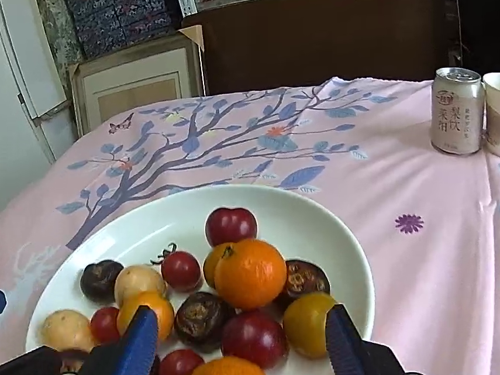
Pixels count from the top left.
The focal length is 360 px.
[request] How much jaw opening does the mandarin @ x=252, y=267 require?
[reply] 4.1cm
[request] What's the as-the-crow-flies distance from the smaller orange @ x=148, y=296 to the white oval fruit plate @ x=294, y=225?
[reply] Roughly 12.7cm in a straight line.
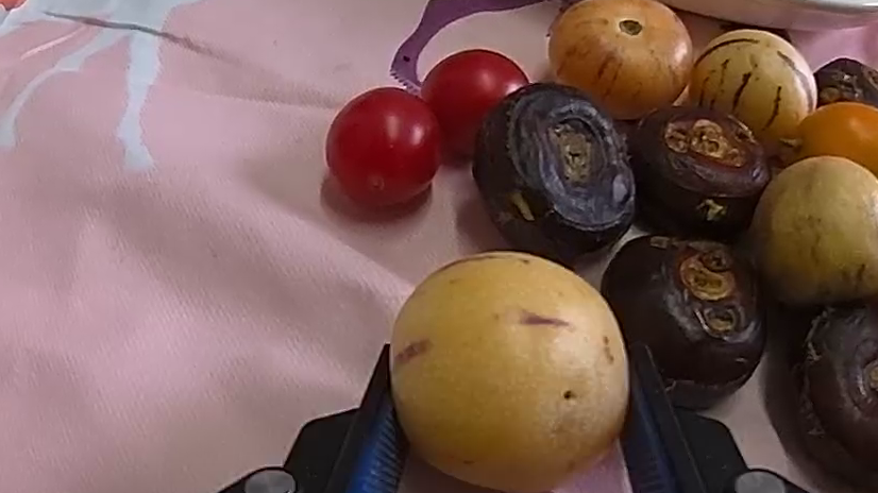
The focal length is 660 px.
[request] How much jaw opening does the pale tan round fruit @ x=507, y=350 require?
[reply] 3.7cm
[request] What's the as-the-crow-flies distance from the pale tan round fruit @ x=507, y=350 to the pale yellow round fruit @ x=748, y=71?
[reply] Roughly 12.4cm in a straight line.
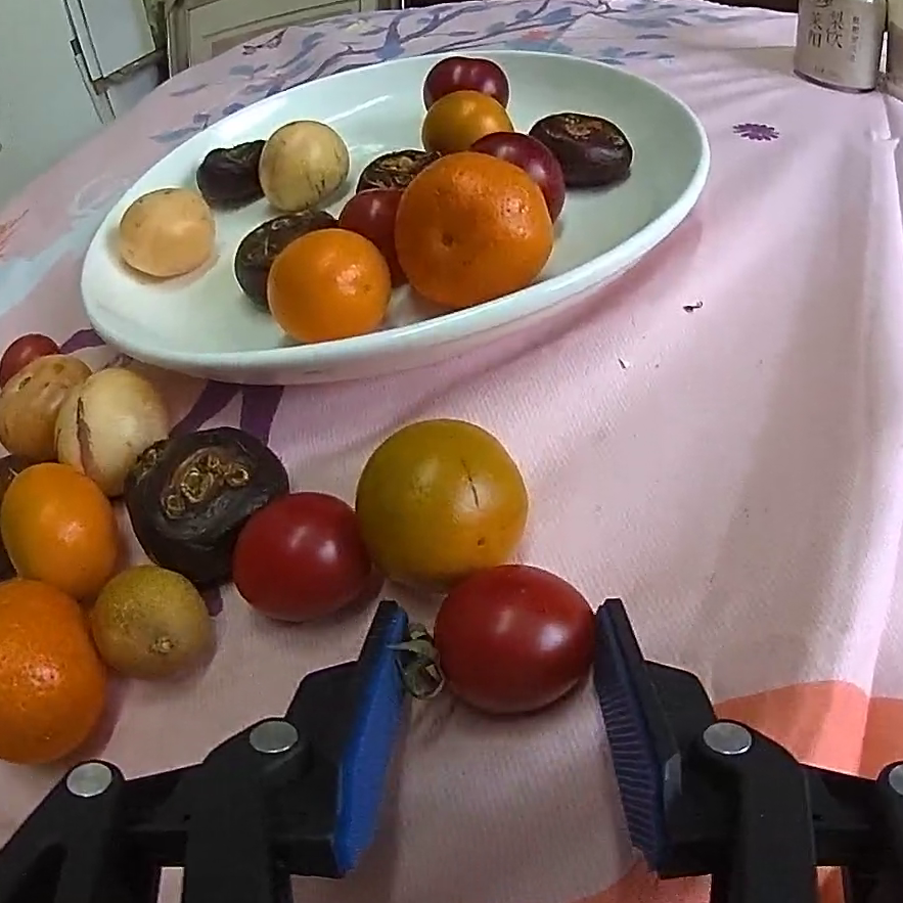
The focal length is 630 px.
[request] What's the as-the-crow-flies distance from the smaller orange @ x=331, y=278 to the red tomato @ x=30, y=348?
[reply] Roughly 13.8cm in a straight line.
